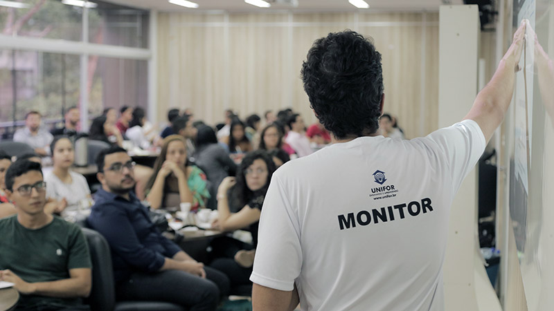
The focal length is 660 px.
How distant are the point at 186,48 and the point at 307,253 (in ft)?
45.9

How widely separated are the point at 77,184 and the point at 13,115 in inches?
207

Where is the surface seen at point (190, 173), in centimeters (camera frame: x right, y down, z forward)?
(-81, 17, 616)

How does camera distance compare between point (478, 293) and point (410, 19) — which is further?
point (410, 19)

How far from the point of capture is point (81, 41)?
1260 cm

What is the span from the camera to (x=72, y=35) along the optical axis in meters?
12.3

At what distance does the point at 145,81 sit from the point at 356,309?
559 inches

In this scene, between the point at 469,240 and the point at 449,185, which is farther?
the point at 469,240

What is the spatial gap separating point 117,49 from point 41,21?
8.14ft

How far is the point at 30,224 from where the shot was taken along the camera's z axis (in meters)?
3.60

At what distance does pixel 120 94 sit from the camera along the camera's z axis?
1394 centimetres

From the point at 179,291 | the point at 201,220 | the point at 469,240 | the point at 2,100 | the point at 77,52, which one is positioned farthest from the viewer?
the point at 77,52

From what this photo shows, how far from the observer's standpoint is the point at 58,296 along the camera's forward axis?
3.58 m

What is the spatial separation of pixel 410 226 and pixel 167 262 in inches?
121

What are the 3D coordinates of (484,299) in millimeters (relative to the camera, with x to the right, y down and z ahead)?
(1243, 865, 3934)

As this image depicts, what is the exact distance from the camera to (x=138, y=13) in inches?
579

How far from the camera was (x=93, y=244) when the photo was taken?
3801 mm

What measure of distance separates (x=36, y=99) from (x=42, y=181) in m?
8.13

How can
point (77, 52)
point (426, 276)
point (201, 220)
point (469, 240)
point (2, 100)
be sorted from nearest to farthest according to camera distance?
point (426, 276)
point (469, 240)
point (201, 220)
point (2, 100)
point (77, 52)

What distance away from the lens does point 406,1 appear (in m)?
12.6

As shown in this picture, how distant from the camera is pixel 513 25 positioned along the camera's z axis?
2.93 m

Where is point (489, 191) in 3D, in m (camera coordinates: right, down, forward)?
(2.05, 0.34, 6.30)

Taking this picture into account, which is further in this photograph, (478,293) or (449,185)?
(478,293)
